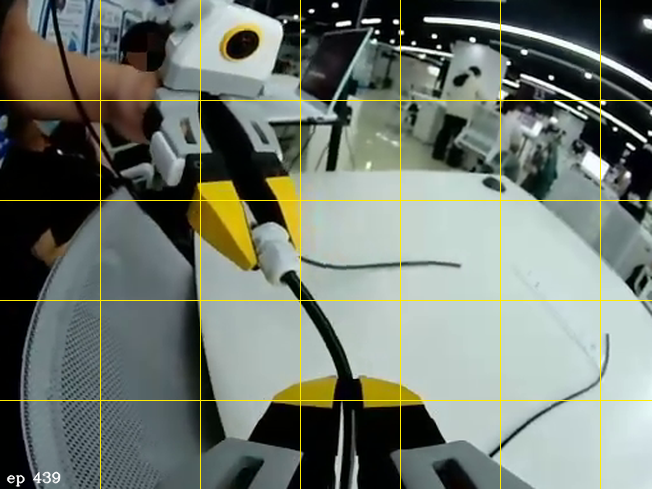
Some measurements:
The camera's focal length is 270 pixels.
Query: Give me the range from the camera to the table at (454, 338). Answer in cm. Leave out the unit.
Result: 33
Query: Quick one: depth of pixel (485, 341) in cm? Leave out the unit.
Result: 33
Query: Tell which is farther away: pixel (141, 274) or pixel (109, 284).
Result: pixel (141, 274)
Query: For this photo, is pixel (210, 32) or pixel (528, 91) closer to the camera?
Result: pixel (210, 32)
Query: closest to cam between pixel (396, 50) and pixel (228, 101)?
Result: pixel (228, 101)
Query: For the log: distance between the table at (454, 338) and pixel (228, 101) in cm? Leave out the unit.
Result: 38
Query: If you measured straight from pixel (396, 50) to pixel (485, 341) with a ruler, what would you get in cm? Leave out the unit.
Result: 604
